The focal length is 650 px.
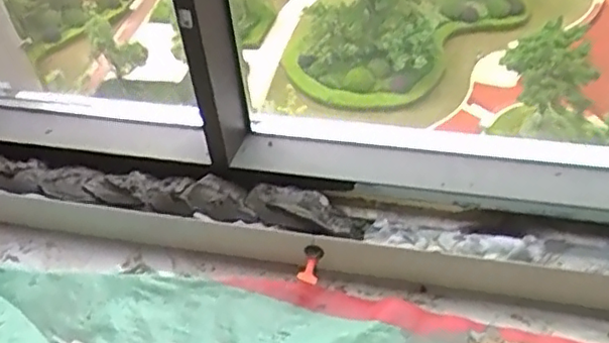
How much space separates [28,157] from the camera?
1225mm

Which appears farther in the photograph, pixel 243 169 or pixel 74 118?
pixel 74 118

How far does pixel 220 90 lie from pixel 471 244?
0.48 meters

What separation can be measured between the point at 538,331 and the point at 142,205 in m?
0.69

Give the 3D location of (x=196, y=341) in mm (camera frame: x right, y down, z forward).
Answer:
(-170, 267, 1023)

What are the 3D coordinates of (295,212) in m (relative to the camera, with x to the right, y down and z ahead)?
(-0.014, 0.068, 1.092)

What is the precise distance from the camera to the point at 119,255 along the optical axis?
3.803ft

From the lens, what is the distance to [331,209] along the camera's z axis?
1118mm

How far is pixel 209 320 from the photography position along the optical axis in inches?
41.03

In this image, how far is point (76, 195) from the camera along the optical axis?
1176 mm

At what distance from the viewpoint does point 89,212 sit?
1169 mm

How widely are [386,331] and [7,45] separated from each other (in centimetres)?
97.1

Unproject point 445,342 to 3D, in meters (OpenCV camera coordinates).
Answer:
(0.214, 0.260, 0.992)

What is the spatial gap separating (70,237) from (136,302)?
8.20 inches

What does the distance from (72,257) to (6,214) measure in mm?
164

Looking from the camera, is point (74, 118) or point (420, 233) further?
point (74, 118)

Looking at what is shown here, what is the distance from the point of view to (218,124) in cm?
111.1

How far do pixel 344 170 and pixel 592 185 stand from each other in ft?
1.35

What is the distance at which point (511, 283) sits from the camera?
1.03m

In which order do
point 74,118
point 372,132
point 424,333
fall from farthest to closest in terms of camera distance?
point 372,132 > point 74,118 > point 424,333

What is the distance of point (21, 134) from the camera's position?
4.117 ft

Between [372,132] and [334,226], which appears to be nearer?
[334,226]

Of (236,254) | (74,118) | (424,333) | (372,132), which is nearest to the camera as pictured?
(424,333)
